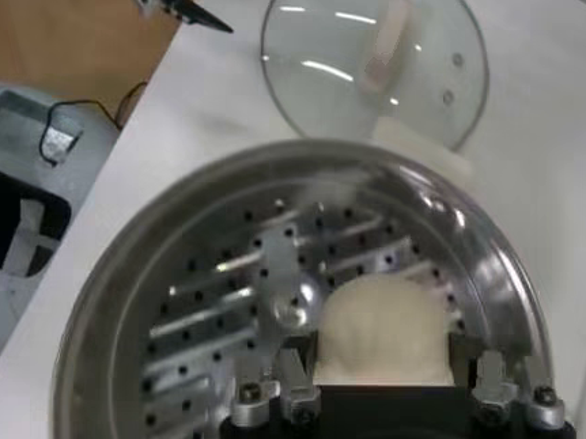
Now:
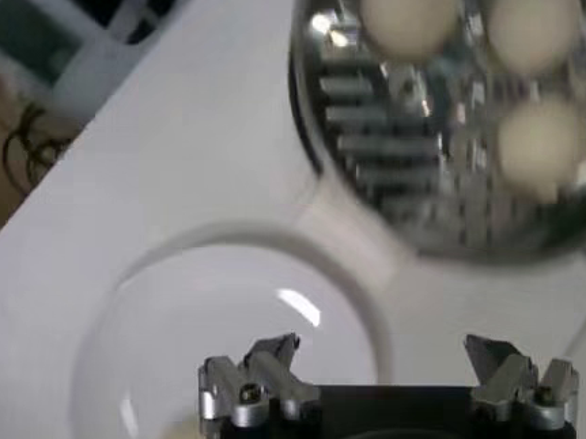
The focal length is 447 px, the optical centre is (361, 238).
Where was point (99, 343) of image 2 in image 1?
out of view
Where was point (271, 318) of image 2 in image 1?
out of view
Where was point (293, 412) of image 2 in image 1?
on the gripper
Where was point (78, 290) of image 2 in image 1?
out of view
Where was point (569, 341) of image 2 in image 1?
out of view
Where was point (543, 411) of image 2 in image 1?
on the gripper
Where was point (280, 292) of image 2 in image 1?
out of view
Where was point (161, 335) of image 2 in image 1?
out of view
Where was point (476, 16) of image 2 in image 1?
[302, 288]
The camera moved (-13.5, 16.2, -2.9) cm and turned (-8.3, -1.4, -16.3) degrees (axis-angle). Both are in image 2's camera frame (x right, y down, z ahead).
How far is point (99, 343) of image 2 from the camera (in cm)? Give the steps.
In image 1: out of view, so can't triangulate
Depth ≈ 44.0 cm
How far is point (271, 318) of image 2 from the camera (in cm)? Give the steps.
In image 1: out of view, so can't triangulate
Depth ≈ 48.4 cm
